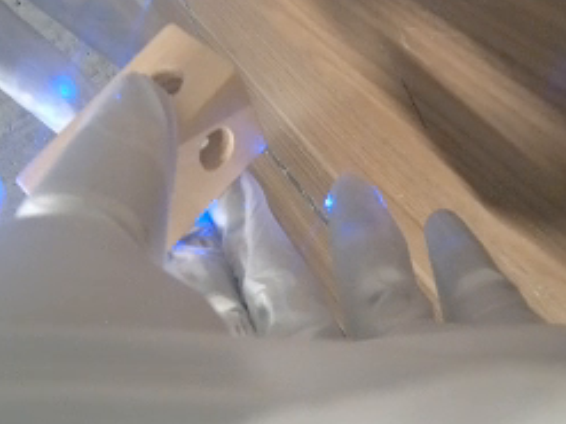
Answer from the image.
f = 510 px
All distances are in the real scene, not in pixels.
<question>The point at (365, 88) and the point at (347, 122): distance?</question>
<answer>Looks like 4.1 cm.</answer>
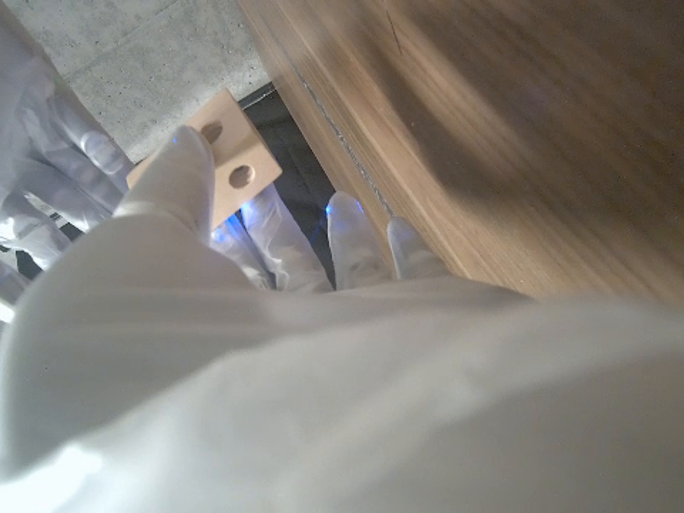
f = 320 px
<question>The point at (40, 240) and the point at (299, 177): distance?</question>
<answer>Looks like 55.8 cm.</answer>
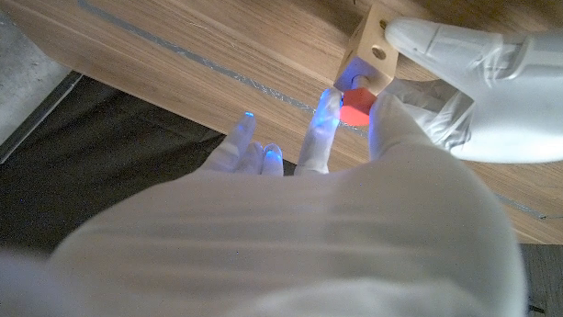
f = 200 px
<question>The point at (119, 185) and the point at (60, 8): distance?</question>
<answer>Looks like 33.7 cm.</answer>
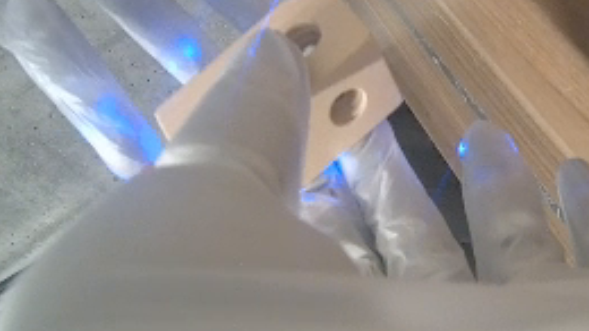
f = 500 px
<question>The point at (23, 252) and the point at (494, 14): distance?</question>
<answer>Looks like 95.3 cm.</answer>
